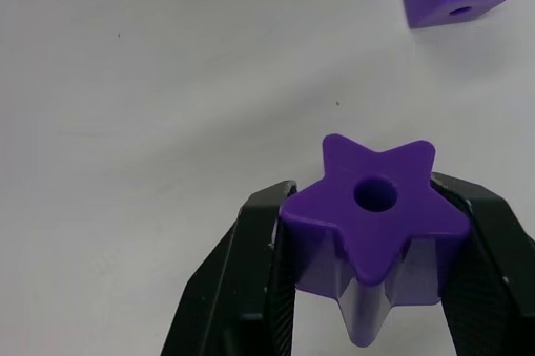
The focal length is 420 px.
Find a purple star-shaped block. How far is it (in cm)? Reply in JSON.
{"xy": [376, 215], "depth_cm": 7.3}
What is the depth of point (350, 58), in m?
0.156
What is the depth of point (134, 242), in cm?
13.9
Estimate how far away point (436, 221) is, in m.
0.071
